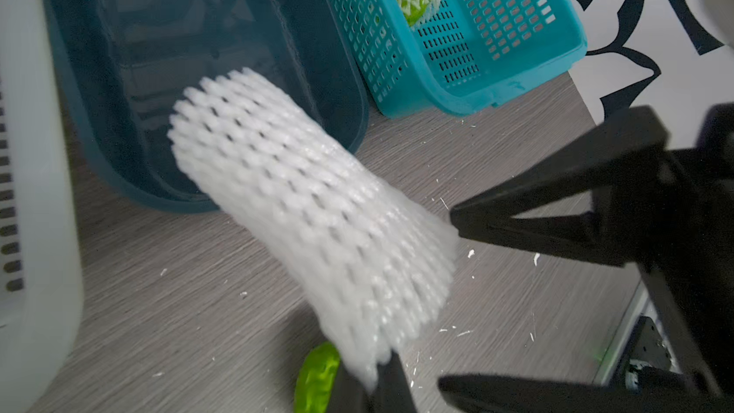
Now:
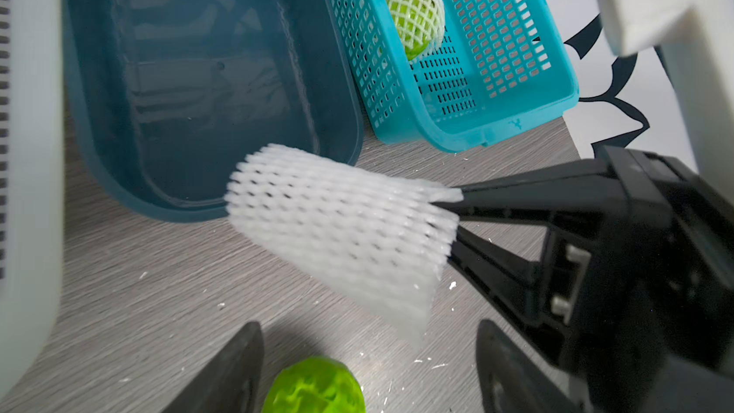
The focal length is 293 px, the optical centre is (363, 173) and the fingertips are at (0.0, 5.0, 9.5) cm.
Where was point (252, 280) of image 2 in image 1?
[271, 267]
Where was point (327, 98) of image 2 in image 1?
[327, 76]
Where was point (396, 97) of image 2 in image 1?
[398, 66]
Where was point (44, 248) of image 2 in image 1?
[60, 254]
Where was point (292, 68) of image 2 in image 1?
[288, 50]
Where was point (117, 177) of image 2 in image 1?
[124, 174]
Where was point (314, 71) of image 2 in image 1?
[311, 51]
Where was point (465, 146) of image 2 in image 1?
[474, 110]
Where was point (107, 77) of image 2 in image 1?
[102, 77]
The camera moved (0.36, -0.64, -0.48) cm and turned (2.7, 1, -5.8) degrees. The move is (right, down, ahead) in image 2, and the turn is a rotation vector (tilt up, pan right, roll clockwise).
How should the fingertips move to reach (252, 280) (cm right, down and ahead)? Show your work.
Same point in image 1: (271, 267)
Lens distortion: small
Corrected for the turn = (271, 267) rotated by (-2.7, -1, 5.8) degrees = (254, 273)
Shift in y = 273 - 280 = -7 px, too small to triangulate
Depth ≈ 22.3 cm
Right of the camera ≈ -8.5 cm
Down from the camera ≈ 7.7 cm
Offset = (right, down, depth) - fingertips = (-8.5, 7.7, 22.3) - (0.0, 5.0, 9.5) = (-8.5, 2.7, 12.8) cm
Would closing now pinch that exact spot? no
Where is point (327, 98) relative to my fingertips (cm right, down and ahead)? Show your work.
Same point in image 1: (327, 76)
Lens distortion: small, but non-square pixels can throw off triangulation
Depth ≈ 25.1 cm
Right of the camera ≈ -3.1 cm
Down from the camera ≈ -6.0 cm
Offset = (right, down, depth) - fingertips = (-3.1, -6.0, 25.1) - (0.0, 5.0, 9.5) = (-3.1, -11.0, 15.6) cm
Would closing now pinch that exact spot? no
